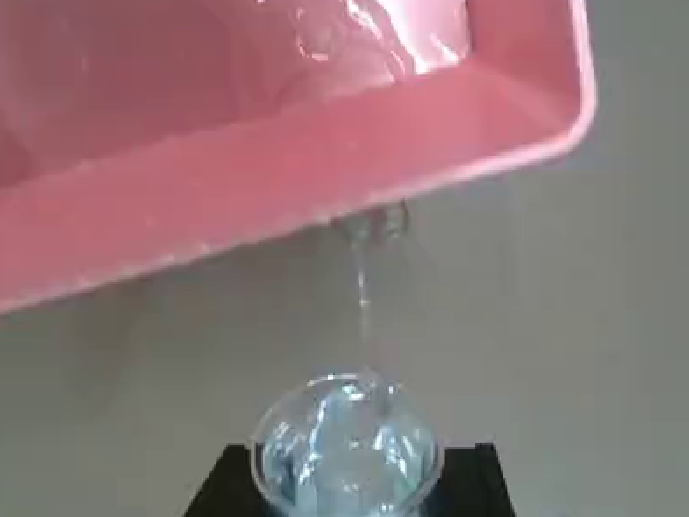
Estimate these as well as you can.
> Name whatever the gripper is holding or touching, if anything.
A clear, round cup-like container
> Calculate the distance from the point at column 123, row 30 to the tray seen at column 190, row 211. Round it.
9 cm.
> Give the depth of the tray seen at column 190, row 211 relative to the camera. Round it.
21 cm.
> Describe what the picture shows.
A clear round container is held between dark gripper jaws beneath the edge of a pink plastic tray with a wet, shiny interior, against a plain greyish surface.
> Is the point at column 355, row 111 in excess of 30 cm from the lens? Write 1 for yes and 0 for no.
0
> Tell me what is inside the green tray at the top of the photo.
The tray is pink, not green, and it looks wet inside, with what appears to be clear liquid.
